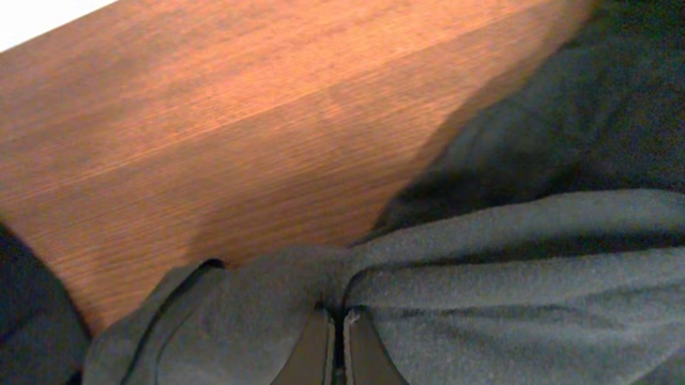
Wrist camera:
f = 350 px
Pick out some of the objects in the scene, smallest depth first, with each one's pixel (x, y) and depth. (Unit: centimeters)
- black cloth: [606, 111]; 20.7 cm
- black cloth: [44, 339]; 23.5 cm

